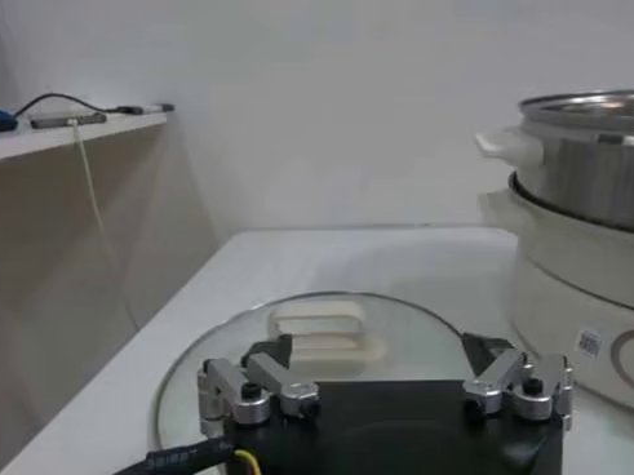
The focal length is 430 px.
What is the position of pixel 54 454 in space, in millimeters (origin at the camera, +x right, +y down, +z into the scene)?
(-200, 167, 341)

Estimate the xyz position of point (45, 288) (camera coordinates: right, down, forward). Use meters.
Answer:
(-0.562, 0.106, 0.931)

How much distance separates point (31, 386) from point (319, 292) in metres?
0.910

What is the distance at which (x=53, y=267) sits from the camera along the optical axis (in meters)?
0.905

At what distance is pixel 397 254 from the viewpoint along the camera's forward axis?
62.0cm

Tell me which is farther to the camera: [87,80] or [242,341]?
[87,80]

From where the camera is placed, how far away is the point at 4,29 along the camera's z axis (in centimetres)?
73.5

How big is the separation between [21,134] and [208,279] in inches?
10.41

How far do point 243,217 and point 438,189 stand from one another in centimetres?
34.8

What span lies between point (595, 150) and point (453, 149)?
40.7 cm

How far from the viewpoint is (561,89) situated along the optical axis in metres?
0.596

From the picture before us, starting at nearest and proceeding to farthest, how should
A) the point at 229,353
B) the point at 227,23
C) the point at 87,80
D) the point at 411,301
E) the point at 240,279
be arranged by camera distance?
the point at 229,353 < the point at 411,301 < the point at 240,279 < the point at 227,23 < the point at 87,80

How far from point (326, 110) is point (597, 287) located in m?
0.493

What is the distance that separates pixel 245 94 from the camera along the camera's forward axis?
69.6cm

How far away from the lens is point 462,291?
0.504m

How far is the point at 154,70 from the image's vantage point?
0.710 meters

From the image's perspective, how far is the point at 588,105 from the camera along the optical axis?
41.1 cm

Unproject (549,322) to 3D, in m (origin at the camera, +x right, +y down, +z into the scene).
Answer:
(0.196, 0.071, 0.340)

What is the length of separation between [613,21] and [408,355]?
0.545m

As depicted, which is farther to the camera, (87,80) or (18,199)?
(18,199)

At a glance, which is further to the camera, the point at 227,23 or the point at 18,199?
the point at 18,199

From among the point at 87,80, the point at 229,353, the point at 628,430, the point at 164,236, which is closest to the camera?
the point at 628,430

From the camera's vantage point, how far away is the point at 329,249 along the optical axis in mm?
658
